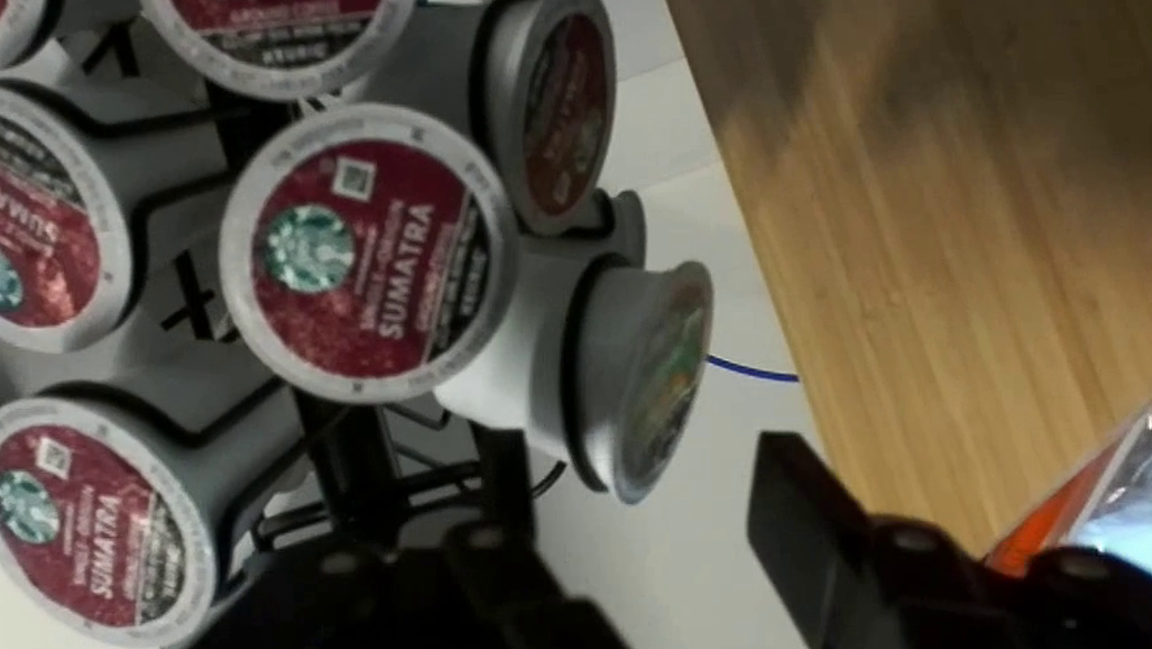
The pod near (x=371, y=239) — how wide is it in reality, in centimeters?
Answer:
5.0 cm
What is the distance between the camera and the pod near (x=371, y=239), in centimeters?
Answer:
16.4 cm
